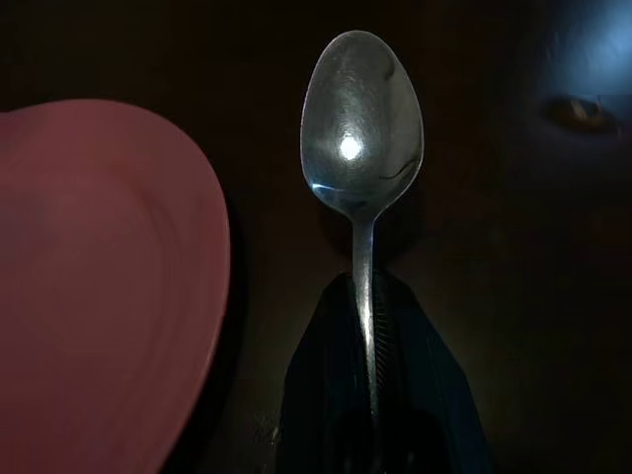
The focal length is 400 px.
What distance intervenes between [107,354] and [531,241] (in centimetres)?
14.3

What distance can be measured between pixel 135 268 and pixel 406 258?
9.7cm

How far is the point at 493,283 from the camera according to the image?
12.4cm

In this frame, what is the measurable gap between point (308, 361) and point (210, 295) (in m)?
0.054

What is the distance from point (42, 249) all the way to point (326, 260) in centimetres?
11.5

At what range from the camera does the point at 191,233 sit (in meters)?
0.139

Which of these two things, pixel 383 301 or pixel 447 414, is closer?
pixel 447 414

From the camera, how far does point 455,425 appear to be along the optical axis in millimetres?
63

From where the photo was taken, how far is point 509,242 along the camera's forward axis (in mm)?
131

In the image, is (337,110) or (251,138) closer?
(337,110)

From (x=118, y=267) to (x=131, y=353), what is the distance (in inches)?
1.42

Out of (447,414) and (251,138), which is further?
(251,138)

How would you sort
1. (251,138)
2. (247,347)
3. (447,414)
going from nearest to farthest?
(447,414) < (247,347) < (251,138)

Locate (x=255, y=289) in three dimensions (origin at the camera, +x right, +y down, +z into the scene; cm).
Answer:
(-2.1, 1.9, 13.5)

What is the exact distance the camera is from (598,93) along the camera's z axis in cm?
16.3

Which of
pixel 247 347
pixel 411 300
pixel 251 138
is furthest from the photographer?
pixel 251 138

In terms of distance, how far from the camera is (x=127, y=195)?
0.164 meters

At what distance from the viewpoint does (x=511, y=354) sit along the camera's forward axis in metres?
0.113

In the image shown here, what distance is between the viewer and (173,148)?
6.24 inches

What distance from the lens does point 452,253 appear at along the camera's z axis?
131 millimetres

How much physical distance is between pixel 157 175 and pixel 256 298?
6.7 cm

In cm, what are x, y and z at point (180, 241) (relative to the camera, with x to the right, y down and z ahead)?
(-4.9, 0.3, 14.1)

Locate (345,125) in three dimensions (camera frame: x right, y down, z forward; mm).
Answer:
(8, -32, 119)
